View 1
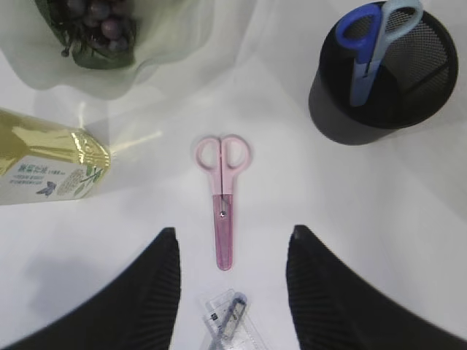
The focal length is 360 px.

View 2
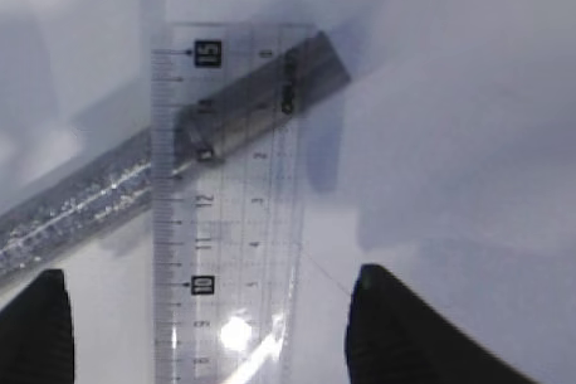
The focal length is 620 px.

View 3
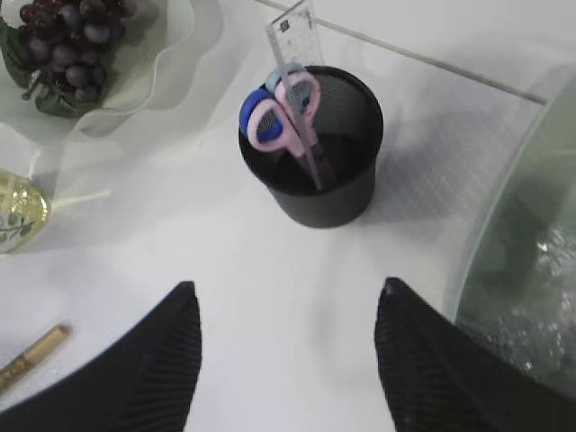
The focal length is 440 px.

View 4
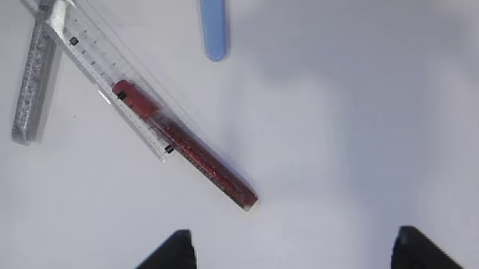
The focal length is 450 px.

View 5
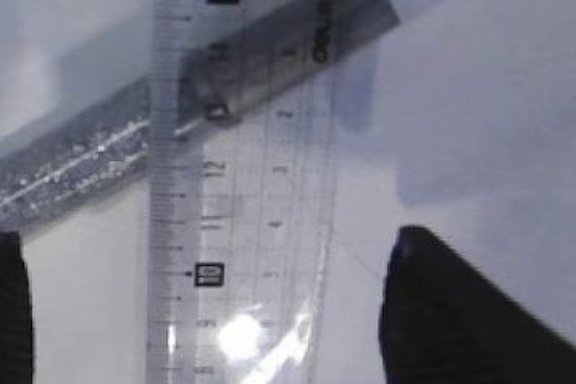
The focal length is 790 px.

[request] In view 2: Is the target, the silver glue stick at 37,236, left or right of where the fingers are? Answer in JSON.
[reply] {"estimate": "left"}
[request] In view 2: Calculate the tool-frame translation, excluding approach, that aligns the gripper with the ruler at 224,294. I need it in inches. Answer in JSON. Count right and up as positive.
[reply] {"right_in": 0.2, "up_in": -0.7}
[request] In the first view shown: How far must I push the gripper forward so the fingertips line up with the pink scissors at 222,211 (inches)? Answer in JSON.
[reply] {"estimate_in": 7.2}
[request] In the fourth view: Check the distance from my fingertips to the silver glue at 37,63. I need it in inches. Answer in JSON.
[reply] {"estimate_in": 11.3}
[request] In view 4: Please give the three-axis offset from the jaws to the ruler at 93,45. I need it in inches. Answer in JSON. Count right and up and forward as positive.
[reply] {"right_in": -5.5, "up_in": 0.1, "forward_in": 9.2}
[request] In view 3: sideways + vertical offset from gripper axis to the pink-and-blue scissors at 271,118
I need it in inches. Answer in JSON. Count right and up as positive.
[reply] {"right_in": -0.2, "up_in": 0.4}
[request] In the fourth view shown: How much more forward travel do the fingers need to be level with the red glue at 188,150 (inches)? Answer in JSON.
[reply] {"estimate_in": 7.7}
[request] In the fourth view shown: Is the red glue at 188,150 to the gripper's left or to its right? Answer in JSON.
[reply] {"estimate": "left"}
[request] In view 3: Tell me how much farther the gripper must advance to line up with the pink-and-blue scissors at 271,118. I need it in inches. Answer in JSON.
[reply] {"estimate_in": 5.9}
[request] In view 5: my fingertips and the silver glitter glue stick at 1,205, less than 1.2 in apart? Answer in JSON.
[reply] {"estimate": false}
